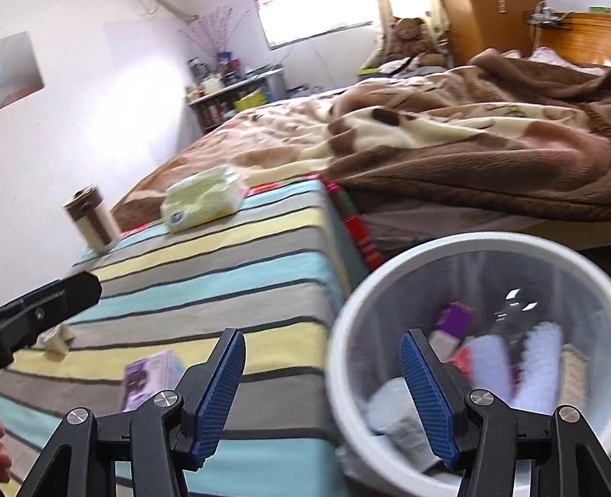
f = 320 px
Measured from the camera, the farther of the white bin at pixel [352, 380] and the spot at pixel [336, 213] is the spot at pixel [336, 213].
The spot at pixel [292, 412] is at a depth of 19.6 cm.
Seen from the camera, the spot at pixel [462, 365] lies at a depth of 23.8 cm.
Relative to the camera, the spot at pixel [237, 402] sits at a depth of 21.3 cm.
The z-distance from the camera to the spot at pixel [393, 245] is 56.3 cm.
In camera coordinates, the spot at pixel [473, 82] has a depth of 85.0 cm.
